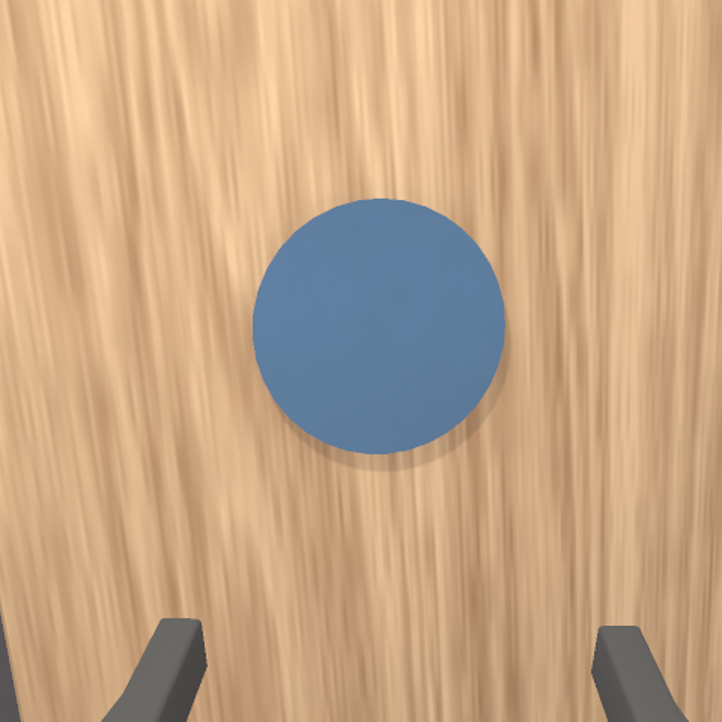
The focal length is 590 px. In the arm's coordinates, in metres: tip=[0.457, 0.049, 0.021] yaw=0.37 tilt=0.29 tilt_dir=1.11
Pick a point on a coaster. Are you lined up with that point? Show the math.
Coaster: at (378, 325)
Spot straight below the gripper: (336, 460)
Error right in the image ≈ 0.016 m
Error up in the image ≈ 0.055 m
Image right, in the arm's axes = (cos(yaw), sin(yaw)) = (cos(0.37), sin(0.37)) = (0.932, 0.362)
Image up, in the arm's axes = (-sin(yaw), cos(yaw)) = (-0.362, 0.932)
Move = error right * image right + error up * image up = 0.016 * (0.932, 0.362) + 0.055 * (-0.362, 0.932) = (-0.005, 0.057) m
Goal = tip + move = (0.457, 0.049) + (-0.005, 0.057) = (0.452, 0.106) m
Length of the move = sqrt((-0.005)^2 + 0.057^2) = 0.057 m
Lined up (within 0.02 m)? 0.057 >= 0.02, so no
